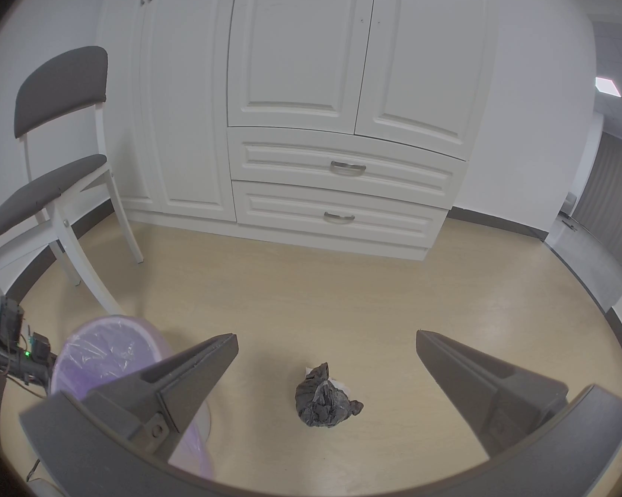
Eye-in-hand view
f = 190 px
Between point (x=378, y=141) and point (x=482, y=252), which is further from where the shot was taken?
Point (x=482, y=252).
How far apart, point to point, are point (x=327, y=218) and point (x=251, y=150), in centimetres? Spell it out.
Thirty-five centimetres.
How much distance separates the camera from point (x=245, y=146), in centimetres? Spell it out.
Fifty-six centimetres.
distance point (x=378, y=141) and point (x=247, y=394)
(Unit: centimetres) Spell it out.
Seventy-four centimetres.
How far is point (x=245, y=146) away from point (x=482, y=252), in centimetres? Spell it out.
One hundred twenty-seven centimetres.
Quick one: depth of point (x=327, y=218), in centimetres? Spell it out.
Sixty-nine centimetres.
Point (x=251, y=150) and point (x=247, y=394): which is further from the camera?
Point (x=251, y=150).
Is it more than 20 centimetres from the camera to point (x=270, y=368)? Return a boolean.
True
